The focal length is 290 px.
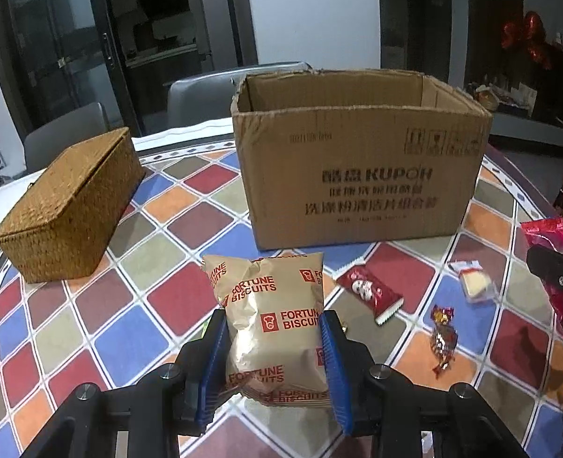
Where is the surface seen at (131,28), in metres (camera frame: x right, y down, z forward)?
(-1.860, -2.577, 2.622)

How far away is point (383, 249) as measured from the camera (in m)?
0.293

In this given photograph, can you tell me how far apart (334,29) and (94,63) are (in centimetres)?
262.0

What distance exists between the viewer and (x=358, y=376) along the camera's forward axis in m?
0.074

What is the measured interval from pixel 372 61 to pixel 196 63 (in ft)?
7.771

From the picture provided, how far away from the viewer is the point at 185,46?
2.636 m

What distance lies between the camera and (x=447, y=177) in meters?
0.237

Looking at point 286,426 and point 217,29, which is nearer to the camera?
point 286,426

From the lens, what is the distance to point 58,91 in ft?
3.939

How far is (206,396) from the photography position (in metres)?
0.068

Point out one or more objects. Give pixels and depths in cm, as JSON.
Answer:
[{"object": "tabletop", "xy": [165, 255], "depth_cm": 31.5}]

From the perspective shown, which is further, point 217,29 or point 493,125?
point 493,125

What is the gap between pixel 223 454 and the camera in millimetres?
158

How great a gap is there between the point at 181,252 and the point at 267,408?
199 mm

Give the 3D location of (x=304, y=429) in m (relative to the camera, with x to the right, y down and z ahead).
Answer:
(0.017, 0.143, 0.170)

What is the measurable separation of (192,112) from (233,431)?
0.665 metres

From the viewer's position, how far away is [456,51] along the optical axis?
1845mm
